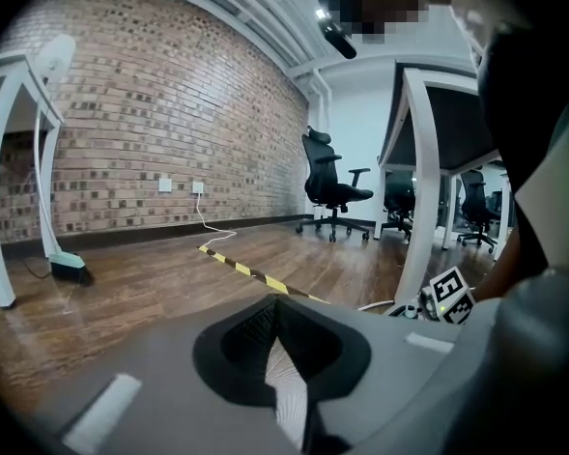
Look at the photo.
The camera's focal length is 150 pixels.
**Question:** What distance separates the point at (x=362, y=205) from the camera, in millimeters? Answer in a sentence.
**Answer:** The point at (x=362, y=205) has a depth from the camera of 2106 millimeters.

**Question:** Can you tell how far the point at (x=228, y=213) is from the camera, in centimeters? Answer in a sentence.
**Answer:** The range from the camera to the point at (x=228, y=213) is 130.6 centimeters.

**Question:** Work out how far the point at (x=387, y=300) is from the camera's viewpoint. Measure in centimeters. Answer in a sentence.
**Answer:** Along the camera's viewing axis, the point at (x=387, y=300) is 39.3 centimeters out.

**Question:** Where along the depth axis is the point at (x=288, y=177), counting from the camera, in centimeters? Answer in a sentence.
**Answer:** In this image, the depth of the point at (x=288, y=177) is roughly 207.1 centimeters.

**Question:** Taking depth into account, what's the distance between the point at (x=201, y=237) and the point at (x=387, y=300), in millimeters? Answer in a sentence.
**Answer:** Measured point to point, the point at (x=201, y=237) and the point at (x=387, y=300) are 1148 millimeters apart.

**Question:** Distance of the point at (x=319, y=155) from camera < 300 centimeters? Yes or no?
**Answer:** Yes

